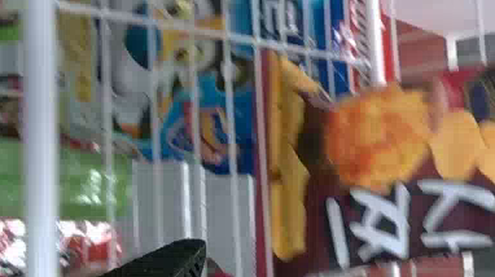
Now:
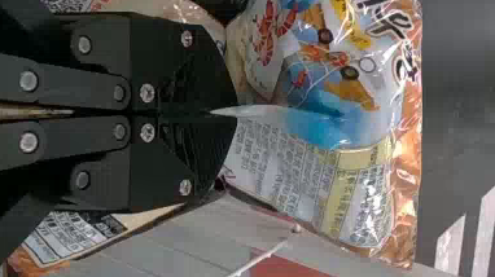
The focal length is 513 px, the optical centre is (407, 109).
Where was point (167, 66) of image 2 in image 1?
moved
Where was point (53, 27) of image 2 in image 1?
on the gripper
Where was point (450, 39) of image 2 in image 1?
out of view
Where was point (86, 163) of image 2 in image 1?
on the gripper
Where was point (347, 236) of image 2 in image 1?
out of view
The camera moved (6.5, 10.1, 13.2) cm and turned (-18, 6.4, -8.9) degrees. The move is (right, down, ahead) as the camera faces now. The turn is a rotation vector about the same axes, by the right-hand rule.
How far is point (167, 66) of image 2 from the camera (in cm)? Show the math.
In image 1: it moved, so can't triangulate
Depth ≈ 14.2 cm
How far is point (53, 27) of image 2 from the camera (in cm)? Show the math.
In image 1: it moves with the camera, so can't triangulate
Depth ≈ 11.1 cm
